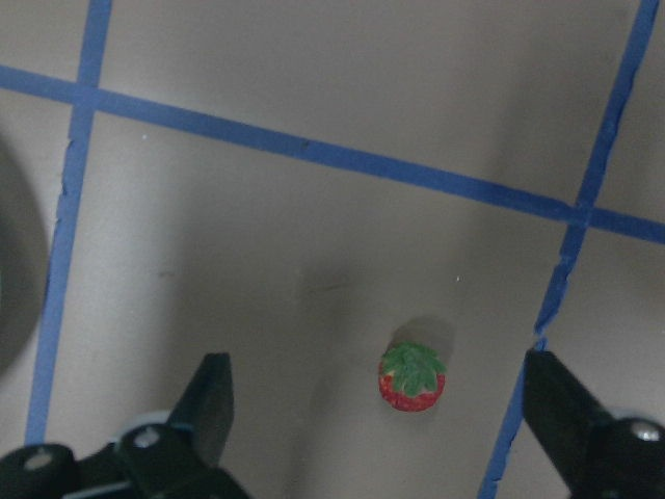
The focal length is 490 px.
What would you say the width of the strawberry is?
Around 3.0 cm across.
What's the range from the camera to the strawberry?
I'd say 21.6 cm.
